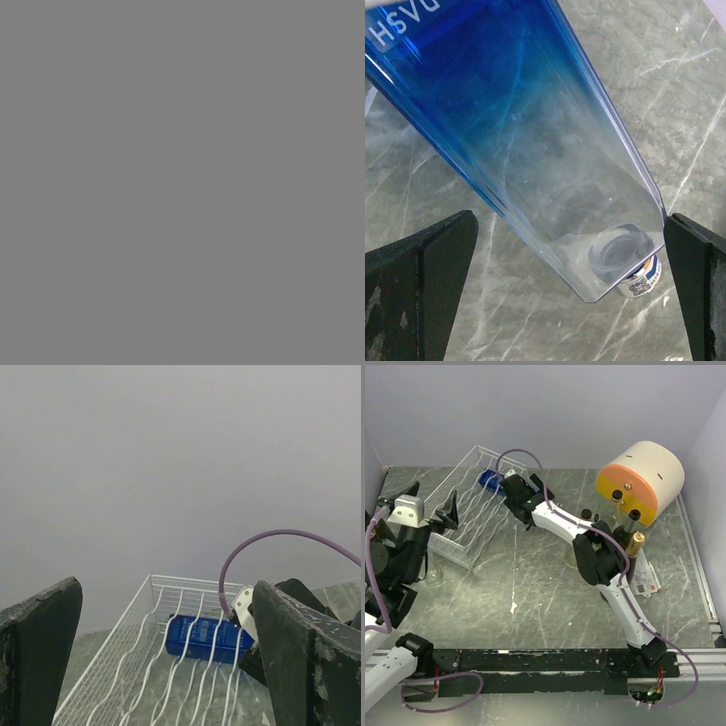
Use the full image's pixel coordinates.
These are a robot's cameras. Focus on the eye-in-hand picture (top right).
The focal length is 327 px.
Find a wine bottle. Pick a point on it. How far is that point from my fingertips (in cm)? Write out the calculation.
Where the fingertips would meet: pixel (569, 220), depth ≈ 14.9 cm
Wine bottle: pixel (505, 128), depth ≈ 11.0 cm
Forward = object depth - fingertip depth = 11.0 - 14.9 = -3.9 cm
Right of the fingertips ≈ -2.0 cm
Down from the fingertips ≈ -3.6 cm
Distance = √(forward² + right² + down²) = √((-3.9)² + (-2.0)² + (-3.6)²) = 5.7 cm
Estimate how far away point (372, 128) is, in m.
0.141
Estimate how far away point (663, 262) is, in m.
0.282
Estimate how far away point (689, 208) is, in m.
0.298
